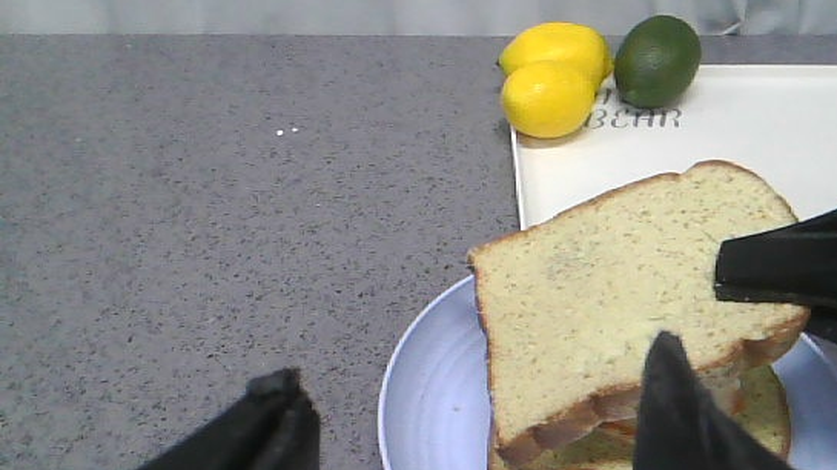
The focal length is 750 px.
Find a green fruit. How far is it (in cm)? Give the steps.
Position in the image: (656, 60)
Edge pixels: (658, 16), (658, 106)
Apparent span = 106 − 16 = 90 px
Actual span ≈ 7.2 cm
Depth = focal length × actual span / apparent span = 750 × 7.2 / 90 = 60.0 cm
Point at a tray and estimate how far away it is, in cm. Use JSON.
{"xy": [814, 129], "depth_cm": 60.6}
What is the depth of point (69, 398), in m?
0.387
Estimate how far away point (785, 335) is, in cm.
28.9
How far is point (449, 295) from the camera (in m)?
0.404
